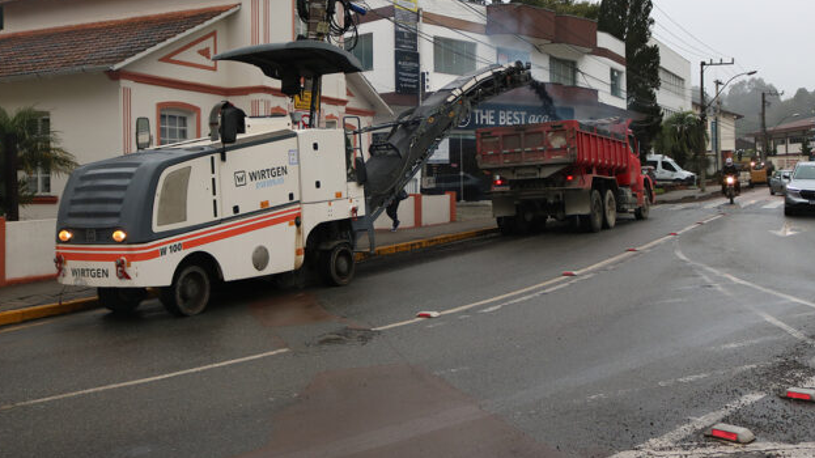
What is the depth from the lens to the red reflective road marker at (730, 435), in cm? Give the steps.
Opposite edges: (708, 429), (755, 438)
Physical size across the view: about 30.2 cm
Size in pixels = sqrt((755 - 708)^2 + (438 - 429)^2) = 48 px
Focal length: about 720 px
Distance from the camera = focal length * physical size / size in pixels = 720 * 30.2 / 48 = 453.0 cm
